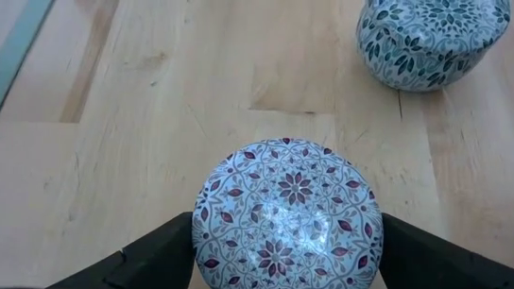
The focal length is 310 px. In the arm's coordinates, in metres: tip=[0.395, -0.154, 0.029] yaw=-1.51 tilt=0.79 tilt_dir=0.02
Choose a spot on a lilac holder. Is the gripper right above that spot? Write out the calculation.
Lilac holder: at (285, 231)
Going straight down, the gripper lands at: (285, 226)
Offset right in the picture ≈ -0.001 m
Offset up in the picture ≈ -0.006 m
Picture right, in the arm's axes = (cos(yaw), sin(yaw)) = (cos(-1.51), sin(-1.51)) = (0.061, -0.998)
Picture up, in the arm's axes = (-sin(yaw), cos(yaw)) = (0.998, 0.061)
Move = offset right × picture right + offset up × picture up = -0.001 × (0.061, -0.998) + (-0.006) × (0.998, 0.061) = (-0.006, 0.001) m
Target = tip + move = (0.395, -0.154) + (-0.006, 0.001) = (0.389, -0.153) m
Distance to move = √((-0.006)² + 0.001²) = 0.006 m
Lined up (within 0.02 m)? 0.006 < 0.02, so yes
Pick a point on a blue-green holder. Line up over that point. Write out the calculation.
Blue-green holder: at (430, 38)
Going straight down, the gripper lands at: (285, 226)
Offset right in the picture ≈ 0.062 m
Offset up in the picture ≈ 0.075 m
Picture right, in the arm's axes = (cos(yaw), sin(yaw)) = (cos(-1.51), sin(-1.51)) = (0.061, -0.998)
Picture up, in the arm's axes = (-sin(yaw), cos(yaw)) = (0.998, 0.061)
Move = offset right × picture right + offset up × picture up = 0.062 × (0.061, -0.998) + 0.075 × (0.998, 0.061) = (0.079, -0.057) m
Target = tip + move = (0.395, -0.154) + (0.079, -0.057) = (0.474, -0.211) m
Distance to move = √(0.079² + (-0.057)²) = 0.097 m
Lined up to begin with (within 0.02 m)? 0.097 ≥ 0.02, so no
